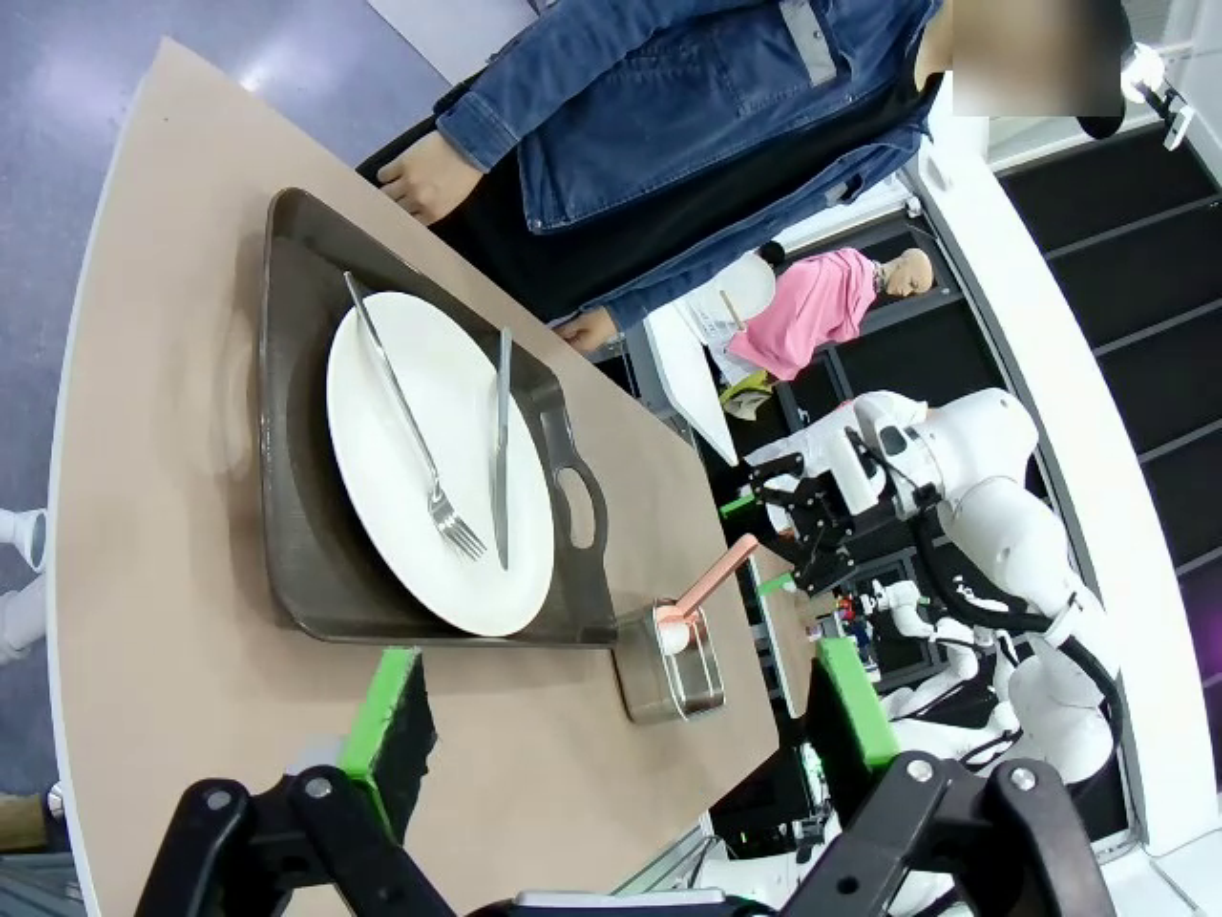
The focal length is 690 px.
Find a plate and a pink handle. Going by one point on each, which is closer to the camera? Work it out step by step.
Plate: at (447, 377), depth ≈ 51.5 cm
Pink handle: at (722, 564), depth ≈ 69.3 cm
Compare the depths: 51.5 < 69.3
Answer: plate
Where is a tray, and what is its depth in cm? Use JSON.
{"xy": [333, 583], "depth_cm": 35.0}
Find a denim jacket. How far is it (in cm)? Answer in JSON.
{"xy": [617, 96], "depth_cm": 62.7}
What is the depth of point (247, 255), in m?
0.367
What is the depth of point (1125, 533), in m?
3.330
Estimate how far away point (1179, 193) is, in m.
3.262
